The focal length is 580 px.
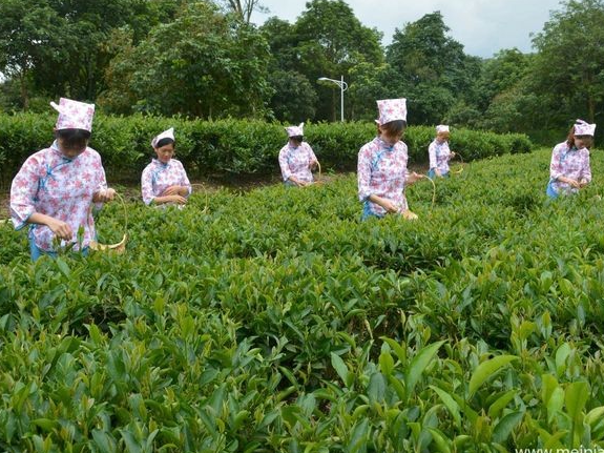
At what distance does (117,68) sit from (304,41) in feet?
77.9

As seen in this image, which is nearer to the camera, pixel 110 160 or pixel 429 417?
pixel 429 417

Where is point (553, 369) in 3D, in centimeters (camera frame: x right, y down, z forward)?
(81, 46, 181)

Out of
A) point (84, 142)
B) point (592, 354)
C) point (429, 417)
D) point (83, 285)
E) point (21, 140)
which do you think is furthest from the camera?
point (21, 140)

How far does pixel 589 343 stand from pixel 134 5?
109ft

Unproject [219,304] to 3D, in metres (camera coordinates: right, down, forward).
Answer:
(-0.41, 0.38, 2.88)

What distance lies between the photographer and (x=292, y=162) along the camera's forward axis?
906 cm

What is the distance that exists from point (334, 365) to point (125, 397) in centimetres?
66

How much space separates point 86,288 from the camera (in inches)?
116

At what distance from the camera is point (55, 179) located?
3.92m

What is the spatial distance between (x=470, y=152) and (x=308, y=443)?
74.2 feet

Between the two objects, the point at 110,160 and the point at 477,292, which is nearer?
the point at 477,292

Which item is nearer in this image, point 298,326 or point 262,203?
point 298,326

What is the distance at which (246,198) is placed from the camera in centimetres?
692

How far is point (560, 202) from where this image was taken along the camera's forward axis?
17.7ft

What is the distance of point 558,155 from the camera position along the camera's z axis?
22.1 feet

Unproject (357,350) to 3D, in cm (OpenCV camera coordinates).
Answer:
(20, 44, 205)

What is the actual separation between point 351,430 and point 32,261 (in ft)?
9.71

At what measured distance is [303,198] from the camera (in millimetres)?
6464

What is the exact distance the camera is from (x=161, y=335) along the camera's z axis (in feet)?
7.17

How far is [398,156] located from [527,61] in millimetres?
47436

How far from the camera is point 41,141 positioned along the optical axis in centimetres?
987

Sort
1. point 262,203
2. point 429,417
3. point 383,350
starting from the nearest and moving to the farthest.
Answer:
point 429,417 < point 383,350 < point 262,203
